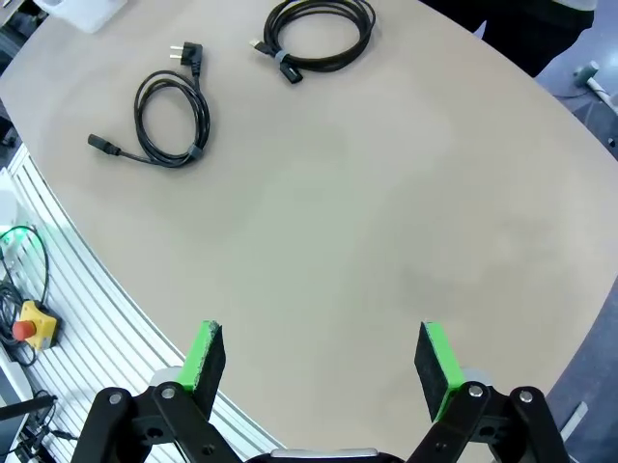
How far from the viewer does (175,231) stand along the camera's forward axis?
0.416 meters

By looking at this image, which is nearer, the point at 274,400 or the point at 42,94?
the point at 274,400

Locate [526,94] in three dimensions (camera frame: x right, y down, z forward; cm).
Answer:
(30.1, -20.3, 39.3)

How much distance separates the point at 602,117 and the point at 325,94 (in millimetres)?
1091

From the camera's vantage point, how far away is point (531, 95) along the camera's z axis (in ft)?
1.286

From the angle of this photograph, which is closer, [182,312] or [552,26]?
[182,312]

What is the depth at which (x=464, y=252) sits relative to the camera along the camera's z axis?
1.240 ft

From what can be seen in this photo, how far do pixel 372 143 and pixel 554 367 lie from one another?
0.370 metres

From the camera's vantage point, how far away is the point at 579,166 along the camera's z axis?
14.69 inches

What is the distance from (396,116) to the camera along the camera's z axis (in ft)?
1.337

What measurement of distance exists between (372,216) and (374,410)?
0.738 ft

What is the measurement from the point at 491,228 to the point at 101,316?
2.173 ft

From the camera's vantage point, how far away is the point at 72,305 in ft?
1.905

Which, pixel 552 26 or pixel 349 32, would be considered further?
pixel 552 26

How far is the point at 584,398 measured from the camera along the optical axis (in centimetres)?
107.9

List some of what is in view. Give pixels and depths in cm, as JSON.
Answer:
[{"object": "yellow-and-red stop button", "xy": [29, 325], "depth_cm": 50.0}]

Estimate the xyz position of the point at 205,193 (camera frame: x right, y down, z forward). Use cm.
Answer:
(-13.1, -5.7, 41.8)

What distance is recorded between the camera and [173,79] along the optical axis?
44.9 cm
